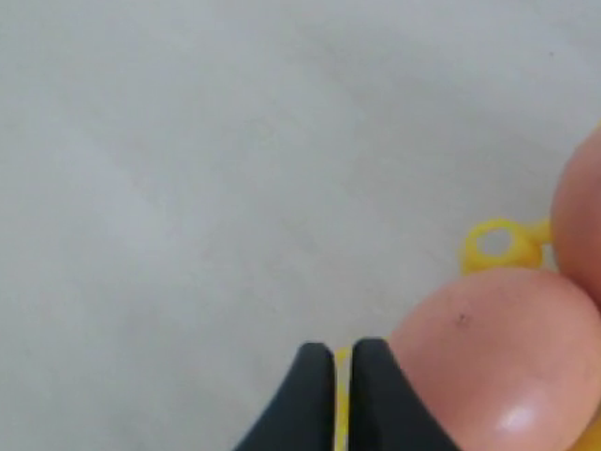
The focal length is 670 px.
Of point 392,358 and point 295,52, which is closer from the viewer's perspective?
point 392,358

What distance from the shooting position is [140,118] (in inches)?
12.33

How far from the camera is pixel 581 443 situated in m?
0.134

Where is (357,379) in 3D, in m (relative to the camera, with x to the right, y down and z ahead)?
(0.009, 0.023, 0.101)

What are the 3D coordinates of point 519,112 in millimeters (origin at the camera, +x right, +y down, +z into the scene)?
(79, -41, 237)

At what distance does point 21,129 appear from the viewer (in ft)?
1.119

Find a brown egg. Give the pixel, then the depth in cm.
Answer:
[503,369], 12.2 cm

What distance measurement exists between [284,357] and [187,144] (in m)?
0.113

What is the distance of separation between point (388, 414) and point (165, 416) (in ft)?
0.511

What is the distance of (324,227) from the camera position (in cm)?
24.4

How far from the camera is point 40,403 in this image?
9.98 inches

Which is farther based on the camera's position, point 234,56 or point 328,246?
point 234,56

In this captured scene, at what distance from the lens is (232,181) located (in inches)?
10.73

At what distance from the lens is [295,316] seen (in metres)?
0.230

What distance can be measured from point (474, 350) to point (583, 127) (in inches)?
5.16

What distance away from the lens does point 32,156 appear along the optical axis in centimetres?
32.7

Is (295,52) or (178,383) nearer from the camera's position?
(178,383)

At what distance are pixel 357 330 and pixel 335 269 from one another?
0.080 feet
